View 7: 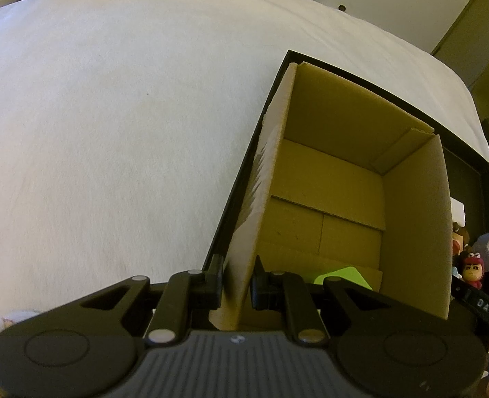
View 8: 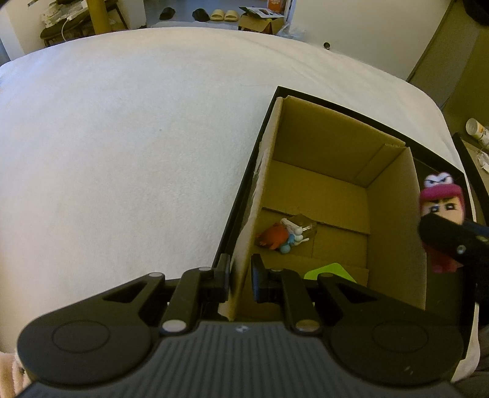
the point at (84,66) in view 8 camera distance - 368 mm.
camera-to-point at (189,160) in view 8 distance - 272 mm.
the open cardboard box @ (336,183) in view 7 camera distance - 245 mm.
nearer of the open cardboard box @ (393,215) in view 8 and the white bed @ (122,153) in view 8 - The open cardboard box.
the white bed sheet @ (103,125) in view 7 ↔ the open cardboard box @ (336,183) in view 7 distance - 258 mm.
